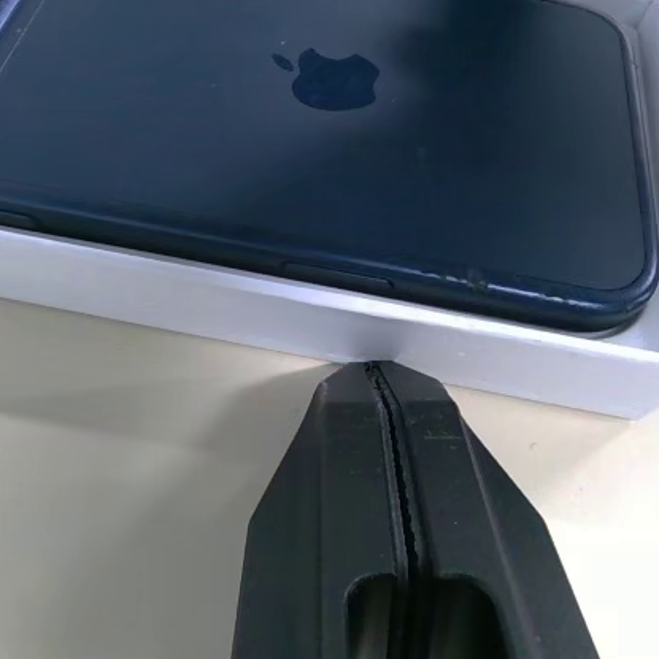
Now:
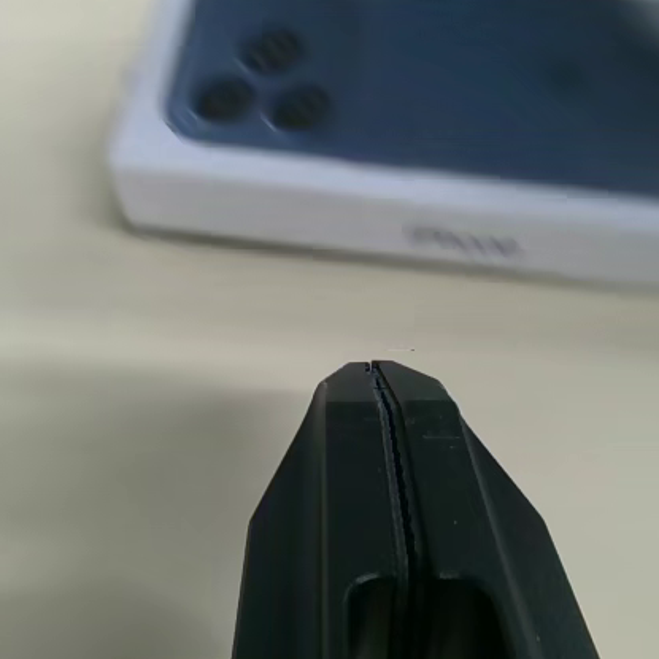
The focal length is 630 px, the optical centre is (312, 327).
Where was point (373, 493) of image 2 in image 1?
on the gripper
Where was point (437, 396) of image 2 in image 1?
on the gripper
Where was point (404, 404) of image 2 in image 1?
on the gripper
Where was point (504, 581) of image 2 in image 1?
on the gripper
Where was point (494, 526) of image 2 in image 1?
on the gripper
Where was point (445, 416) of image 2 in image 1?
on the gripper
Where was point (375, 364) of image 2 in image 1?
on the gripper
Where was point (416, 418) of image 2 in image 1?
on the gripper
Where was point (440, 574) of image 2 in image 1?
on the gripper
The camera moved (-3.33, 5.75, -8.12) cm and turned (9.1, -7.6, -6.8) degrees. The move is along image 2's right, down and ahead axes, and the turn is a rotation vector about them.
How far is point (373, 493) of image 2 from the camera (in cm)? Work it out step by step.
In image 1: it moves with the camera, so can't triangulate
Depth by eye ≈ 6.4 cm
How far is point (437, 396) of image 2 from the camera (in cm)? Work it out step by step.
In image 1: it moves with the camera, so can't triangulate
Depth by eye ≈ 7.7 cm
